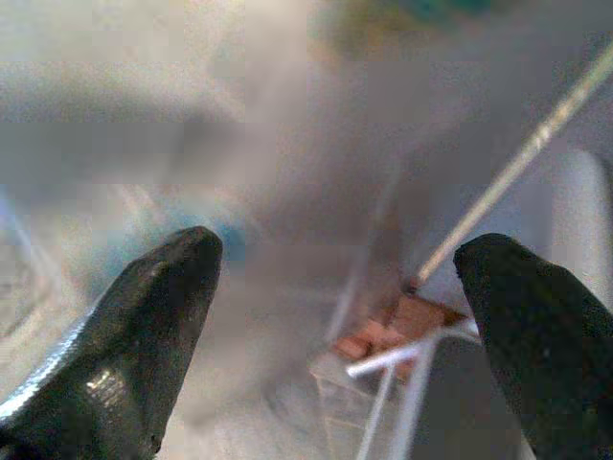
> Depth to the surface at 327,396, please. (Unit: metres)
0.836 m
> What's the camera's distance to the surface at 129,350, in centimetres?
5.9 cm
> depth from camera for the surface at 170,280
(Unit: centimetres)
7.4 cm
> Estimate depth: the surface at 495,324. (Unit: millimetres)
80 mm
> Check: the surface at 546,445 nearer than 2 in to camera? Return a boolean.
false
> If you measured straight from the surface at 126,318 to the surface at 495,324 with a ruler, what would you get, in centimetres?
7.1 cm
